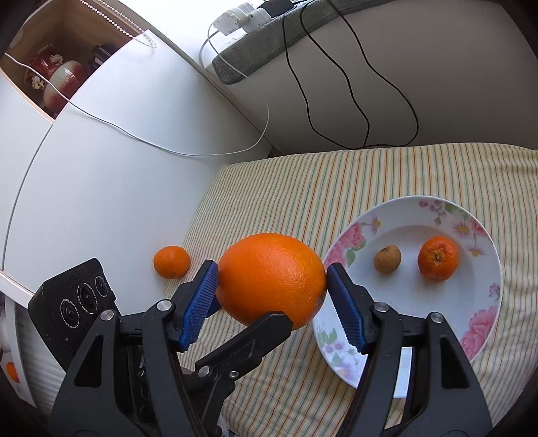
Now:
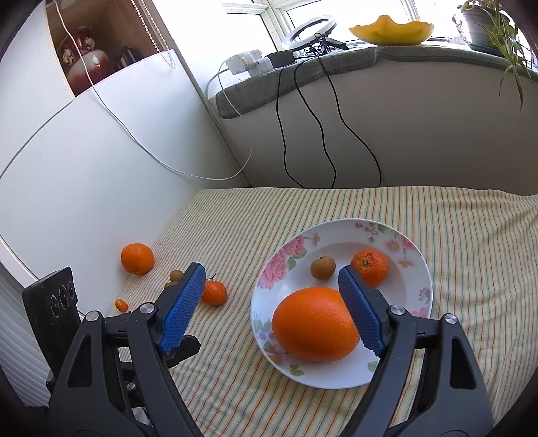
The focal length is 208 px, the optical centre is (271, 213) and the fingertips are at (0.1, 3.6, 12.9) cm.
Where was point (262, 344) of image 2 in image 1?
[329, 359]
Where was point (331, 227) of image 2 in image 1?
[392, 208]
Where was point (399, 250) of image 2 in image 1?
[469, 235]
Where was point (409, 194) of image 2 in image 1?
[464, 153]
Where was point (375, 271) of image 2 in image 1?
[447, 266]
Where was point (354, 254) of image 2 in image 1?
[423, 244]
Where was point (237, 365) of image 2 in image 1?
[302, 373]
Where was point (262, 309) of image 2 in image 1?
[324, 318]
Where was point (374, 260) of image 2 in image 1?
[447, 254]
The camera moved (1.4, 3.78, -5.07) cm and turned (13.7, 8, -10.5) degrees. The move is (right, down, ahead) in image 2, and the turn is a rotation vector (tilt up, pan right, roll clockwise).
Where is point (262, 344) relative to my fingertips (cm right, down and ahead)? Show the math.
In image 1: (329, 359)
Lens distortion: too large to triangulate
Depth ≈ 15.5 cm
Right of the camera ≈ -0.8 cm
Down from the camera ≈ 11.6 cm
From the fingertips = (right, down, depth) − fingertips = (-0.8, 11.6, 15.5) − (0.1, 3.6, 12.9) = (-0.9, 8.0, 2.6) cm
Between the fingers? no
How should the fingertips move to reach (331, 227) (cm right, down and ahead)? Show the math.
In image 1: (392, 208)
Lens distortion: noticeable, but triangulation still works here
Corrected for the turn = (392, 208) rotated by (-13.7, -8, 10.5) degrees = (354, 276)
Parallax in y = 276 − 227 = 49 px
Pixels from centre = 276 − 213 = 63 px
Depth = (focal length × move down − pixels from centre × move ahead) / parallax = (208 × 3.78 − 63 × (-5.07)) / 49 = (786.24 − (-319.41)) / 49 = 1105.65 / 49 = 22.6 cm
Right of the camera ≈ 6.8 cm
Down from the camera ≈ 1.6 cm
From the fingertips = (right, down, depth) − fingertips = (6.8, 1.6, 22.6) − (0.1, 3.6, 12.9) = (6.7, -2.0, 9.7) cm
Between the fingers? no
